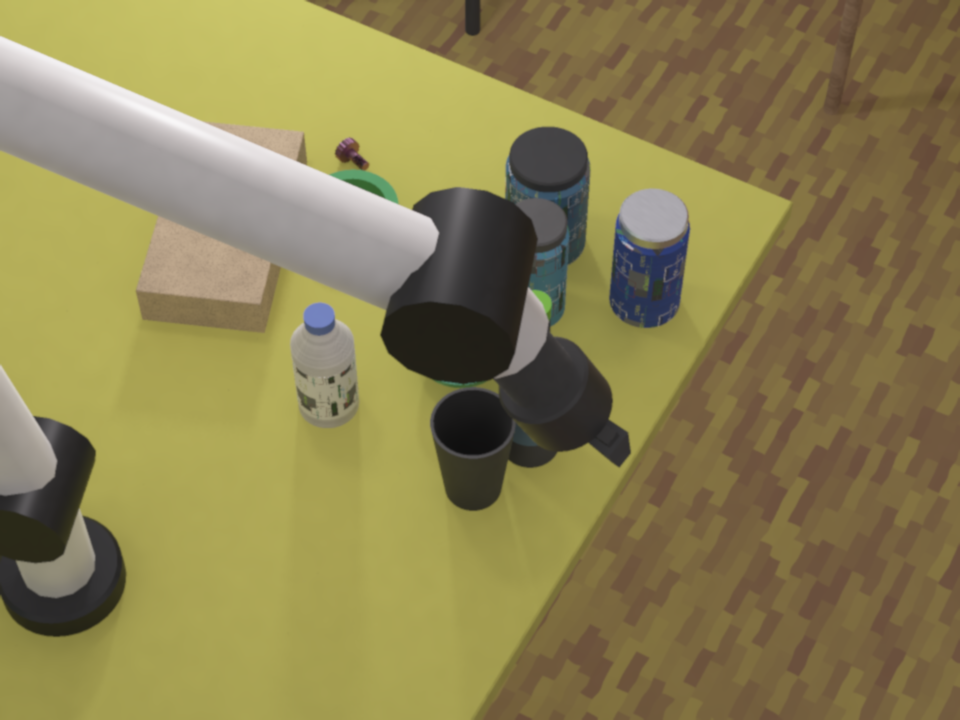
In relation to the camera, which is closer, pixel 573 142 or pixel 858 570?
pixel 573 142

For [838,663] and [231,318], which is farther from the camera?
[838,663]

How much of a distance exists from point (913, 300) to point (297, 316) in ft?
4.908

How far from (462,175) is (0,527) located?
0.709m

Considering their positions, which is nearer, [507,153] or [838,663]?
[507,153]

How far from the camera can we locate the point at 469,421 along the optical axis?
1885 millimetres

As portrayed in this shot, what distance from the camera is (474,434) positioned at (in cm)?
190.0

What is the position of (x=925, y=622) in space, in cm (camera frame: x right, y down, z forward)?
(65.9, 38.9, 288.1)

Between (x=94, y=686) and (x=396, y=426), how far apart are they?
39.6 centimetres

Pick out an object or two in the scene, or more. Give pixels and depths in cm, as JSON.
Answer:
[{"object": "bottle", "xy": [324, 368], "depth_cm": 187.7}, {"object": "cup", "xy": [472, 434], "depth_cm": 190.0}]

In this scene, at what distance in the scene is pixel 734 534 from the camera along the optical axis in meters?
2.968

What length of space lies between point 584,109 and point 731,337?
0.553m

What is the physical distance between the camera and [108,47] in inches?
89.41

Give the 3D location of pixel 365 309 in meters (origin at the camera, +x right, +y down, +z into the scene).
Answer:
(-0.121, -0.053, 2.048)

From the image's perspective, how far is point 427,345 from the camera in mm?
1284

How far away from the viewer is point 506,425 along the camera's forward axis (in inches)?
73.06

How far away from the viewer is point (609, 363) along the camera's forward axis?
2008mm

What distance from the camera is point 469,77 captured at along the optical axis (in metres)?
2.243
